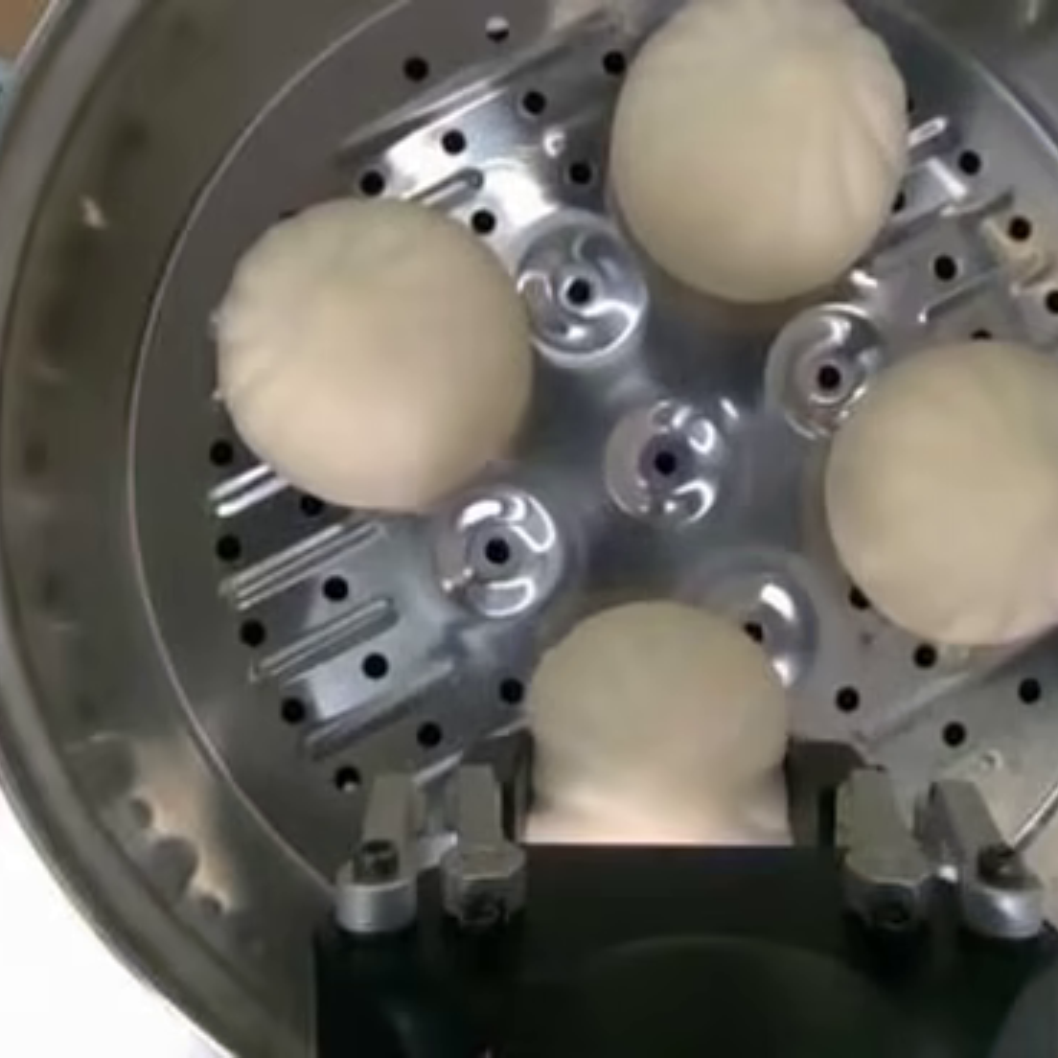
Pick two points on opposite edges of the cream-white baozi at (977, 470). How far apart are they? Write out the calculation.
True size ≈ 7.3 cm
Opposite edges: (977, 343), (977, 645)
Size in the image = 645 - 343 = 302 px
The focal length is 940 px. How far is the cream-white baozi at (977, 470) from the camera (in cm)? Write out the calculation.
Distance = focal length · true size / size in the image = 940 · 7.3 / 302 = 22.7 cm
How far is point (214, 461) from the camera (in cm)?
24.8
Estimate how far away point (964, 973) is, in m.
0.133
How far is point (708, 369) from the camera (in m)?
0.253
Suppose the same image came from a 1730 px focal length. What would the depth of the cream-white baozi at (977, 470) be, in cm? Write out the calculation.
Distance = focal length · true size / size in the image = 1730 · 7.3 / 302 = 41.8 cm
